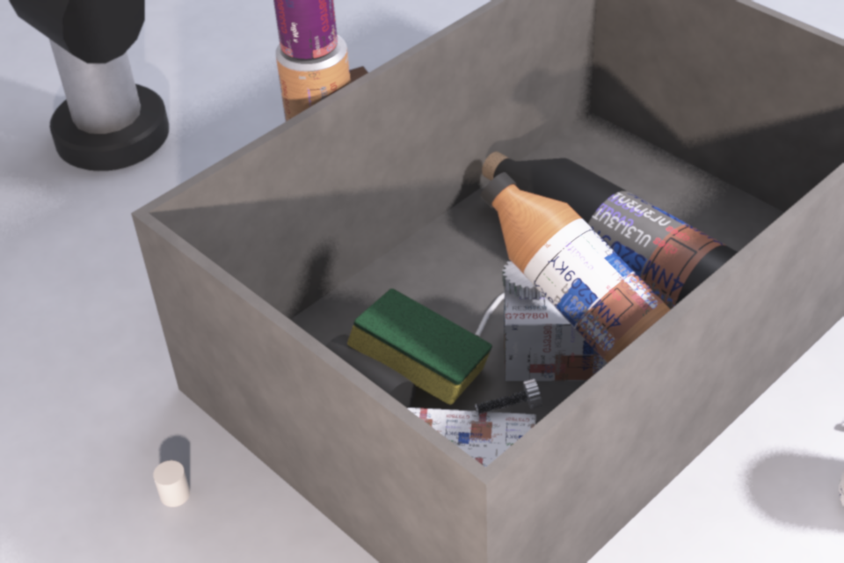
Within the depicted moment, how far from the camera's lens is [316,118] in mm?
1124

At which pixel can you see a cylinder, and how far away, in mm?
[171, 483], 1067 mm

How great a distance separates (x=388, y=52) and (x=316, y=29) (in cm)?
47.0

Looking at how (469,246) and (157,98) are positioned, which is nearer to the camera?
(469,246)

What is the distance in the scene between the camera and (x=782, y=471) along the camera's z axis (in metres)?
1.085

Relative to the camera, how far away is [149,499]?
3.589 ft

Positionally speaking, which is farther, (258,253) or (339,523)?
(258,253)

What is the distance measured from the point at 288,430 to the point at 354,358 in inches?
5.17

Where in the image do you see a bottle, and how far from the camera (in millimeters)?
(574, 268), 1024 millimeters

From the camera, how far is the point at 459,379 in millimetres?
1109

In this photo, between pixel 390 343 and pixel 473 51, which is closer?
pixel 390 343

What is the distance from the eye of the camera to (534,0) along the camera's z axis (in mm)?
1277

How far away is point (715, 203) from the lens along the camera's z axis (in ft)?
4.385

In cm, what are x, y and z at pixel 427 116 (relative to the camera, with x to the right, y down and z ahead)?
(0.6, -16.3, 124.1)

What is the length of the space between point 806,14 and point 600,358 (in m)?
0.691

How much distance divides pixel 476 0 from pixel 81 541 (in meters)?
0.908

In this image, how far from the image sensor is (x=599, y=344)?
1027 mm

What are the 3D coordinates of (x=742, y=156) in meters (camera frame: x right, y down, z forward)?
(0.338, -0.132, 1.323)

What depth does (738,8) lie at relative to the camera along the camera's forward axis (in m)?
1.225
